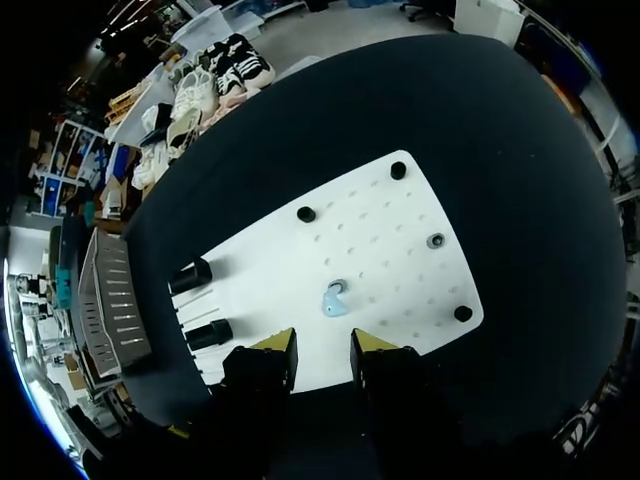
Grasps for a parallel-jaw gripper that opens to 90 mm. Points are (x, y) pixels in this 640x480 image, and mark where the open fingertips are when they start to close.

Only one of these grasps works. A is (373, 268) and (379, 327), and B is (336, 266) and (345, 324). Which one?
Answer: B

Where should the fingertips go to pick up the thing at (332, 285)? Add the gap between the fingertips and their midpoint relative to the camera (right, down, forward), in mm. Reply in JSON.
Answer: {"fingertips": [[316, 298], [363, 289]], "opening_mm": 36, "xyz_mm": [11, 32, 150]}

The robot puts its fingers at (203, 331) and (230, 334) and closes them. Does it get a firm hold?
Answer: No

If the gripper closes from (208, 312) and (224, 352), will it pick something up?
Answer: Yes

